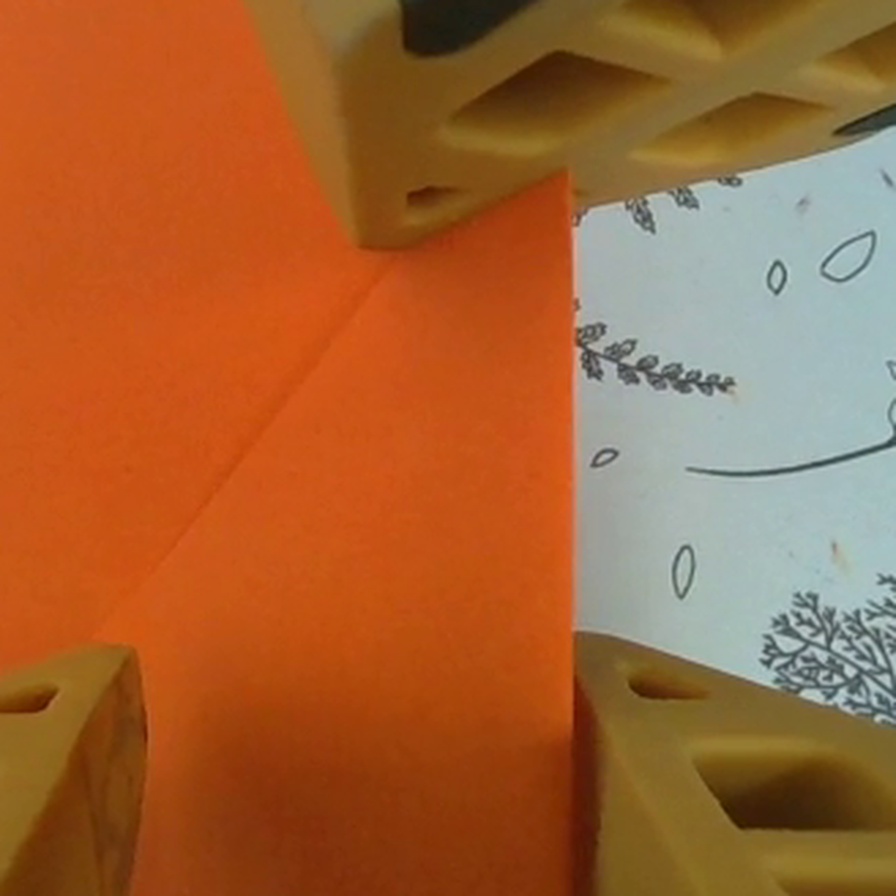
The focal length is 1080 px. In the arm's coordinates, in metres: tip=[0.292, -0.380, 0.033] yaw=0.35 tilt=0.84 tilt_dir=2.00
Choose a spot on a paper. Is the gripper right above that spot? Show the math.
Paper: at (61, 184)
Going straight down, the gripper lands at: (340, 693)
Error right in the image ≈ -0.028 m
Error up in the image ≈ 0.050 m
Image right, in the arm's axes = (cos(yaw), sin(yaw)) = (cos(0.35), sin(0.35)) = (0.939, 0.343)
Image up, in the arm's axes = (-sin(yaw), cos(yaw)) = (-0.343, 0.939)
Move = error right · image right + error up · image up = -0.028 · (0.939, 0.343) + 0.050 · (-0.343, 0.939) = (-0.043, 0.037) m
New position = tip + move = (0.292, -0.380) + (-0.043, 0.037) = (0.249, -0.343) m
Distance to move = √((-0.043)² + 0.037²) = 0.057 m
Lined up (within 0.02 m)? 0.057 ≥ 0.02, so no
